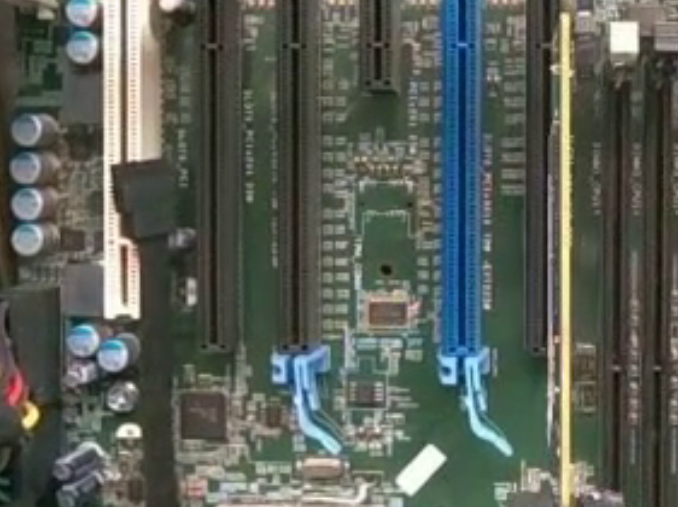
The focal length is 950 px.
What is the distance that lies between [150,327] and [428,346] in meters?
0.067

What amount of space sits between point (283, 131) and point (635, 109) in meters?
0.087

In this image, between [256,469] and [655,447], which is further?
[256,469]

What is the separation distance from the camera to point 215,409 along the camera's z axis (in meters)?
0.254

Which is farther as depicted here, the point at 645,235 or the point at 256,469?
the point at 256,469

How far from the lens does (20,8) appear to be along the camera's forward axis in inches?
10.06

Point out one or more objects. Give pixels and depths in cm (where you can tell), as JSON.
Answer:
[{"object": "motherboard", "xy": [365, 242], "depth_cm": 24.4}, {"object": "ram", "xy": [565, 293]}]

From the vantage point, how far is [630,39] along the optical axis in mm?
209

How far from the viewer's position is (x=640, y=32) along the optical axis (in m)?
0.224

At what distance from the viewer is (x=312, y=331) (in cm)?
24.0

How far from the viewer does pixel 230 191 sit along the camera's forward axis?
0.801 ft

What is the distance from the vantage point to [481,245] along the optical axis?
235mm

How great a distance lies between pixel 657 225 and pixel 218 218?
0.108 metres

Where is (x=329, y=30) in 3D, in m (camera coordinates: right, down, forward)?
(-0.002, -0.057, 0.242)

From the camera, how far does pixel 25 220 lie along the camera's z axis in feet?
0.839

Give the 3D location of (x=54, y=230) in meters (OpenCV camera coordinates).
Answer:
(-0.071, -0.006, 0.257)

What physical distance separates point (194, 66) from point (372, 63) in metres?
0.048
